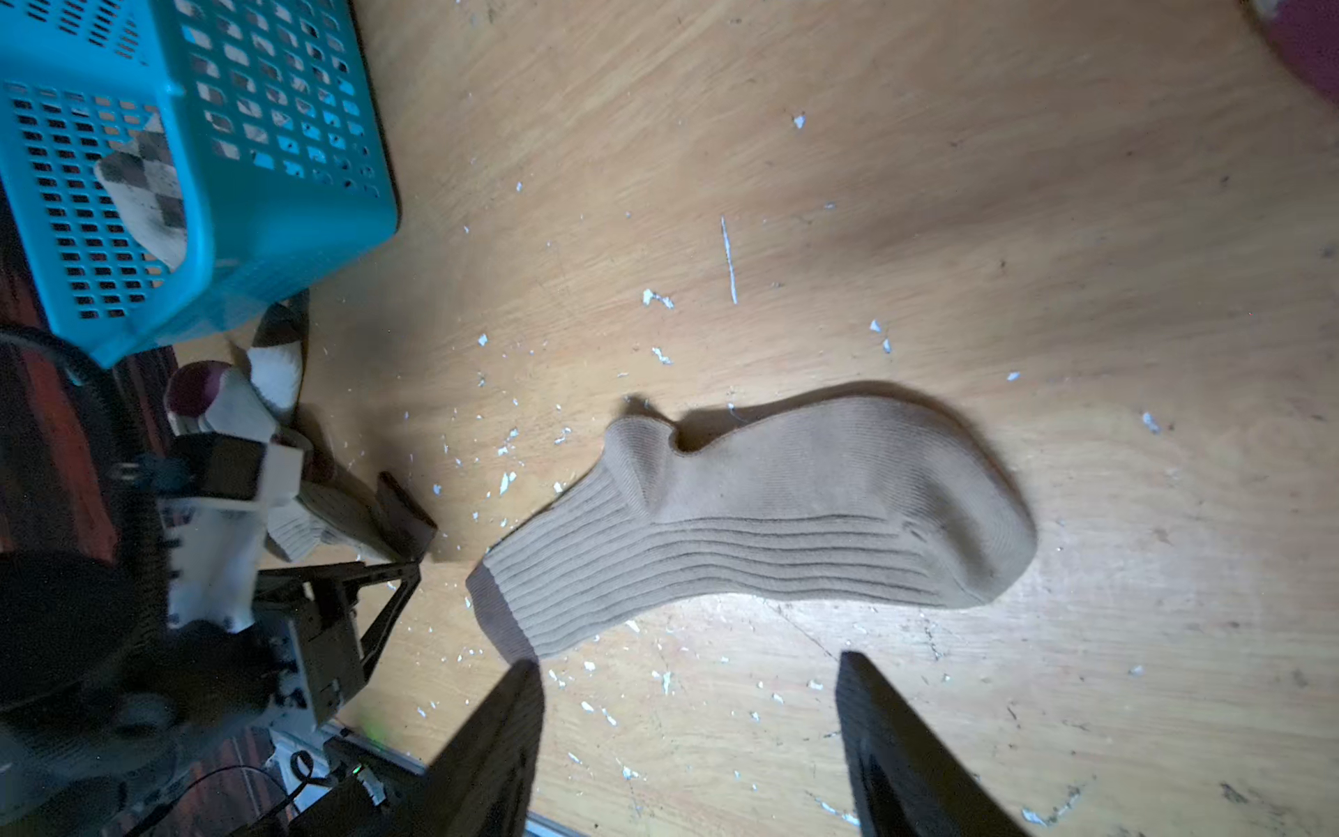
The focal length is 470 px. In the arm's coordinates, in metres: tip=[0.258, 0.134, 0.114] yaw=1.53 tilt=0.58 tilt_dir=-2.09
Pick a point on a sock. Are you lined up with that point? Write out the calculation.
Sock: pixel (848, 498)
Going straight down, the gripper lands at: (814, 504)
Offset right in the picture ≈ 0.013 m
Offset up in the picture ≈ 0.006 m
Picture right, in the arm's axes = (cos(yaw), sin(yaw)) = (cos(1.53), sin(1.53)) = (0.041, 0.999)
Picture up, in the arm's axes = (-sin(yaw), cos(yaw)) = (-0.999, 0.041)
Move = offset right * picture right + offset up * picture up = 0.013 * (0.041, 0.999) + 0.006 * (-0.999, 0.041) = (-0.005, 0.013) m
Target = tip + move = (0.258, 0.134) + (-0.005, 0.013) = (0.253, 0.147) m
Distance to move = sqrt((-0.005)^2 + 0.013^2) = 0.014 m
Lined up (within 0.02 m)? 0.014 < 0.02, so yes
